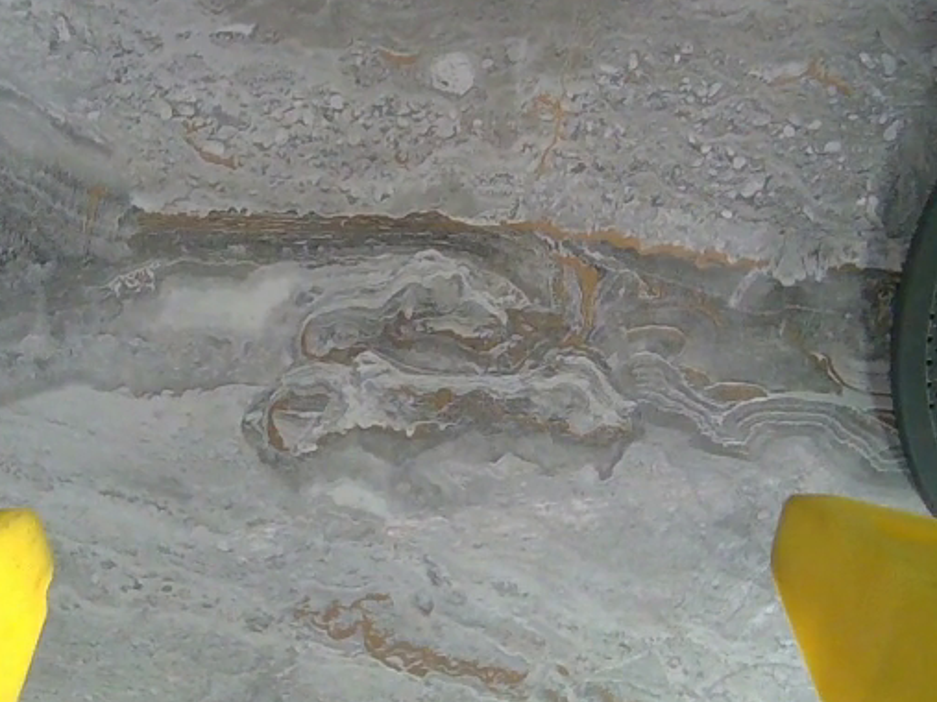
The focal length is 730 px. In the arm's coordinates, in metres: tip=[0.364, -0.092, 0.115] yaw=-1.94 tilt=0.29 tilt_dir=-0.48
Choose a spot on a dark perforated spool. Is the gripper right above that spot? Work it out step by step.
Dark perforated spool: pixel (934, 340)
Spot straight below the gripper: (393, 343)
Gap right in the image: about 0.146 m
Gap up in the image: about -0.001 m
Image right, in the arm's axes = (cos(yaw), sin(yaw)) = (cos(-1.94), sin(-1.94)) = (-0.361, -0.933)
Image up, in the arm's axes = (-sin(yaw), cos(yaw)) = (0.933, -0.361)
Move = gap right * image right + gap up * image up = 0.146 * (-0.361, -0.933) + (-0.001) * (0.933, -0.361) = (-0.054, -0.136) m
Goal = tip + move = (0.364, -0.092) + (-0.054, -0.136) = (0.310, -0.228) m
Length of the move = sqrt((-0.054)^2 + (-0.136)^2) = 0.146 m
Lined up (within 0.02 m)? 0.146 >= 0.02, so no
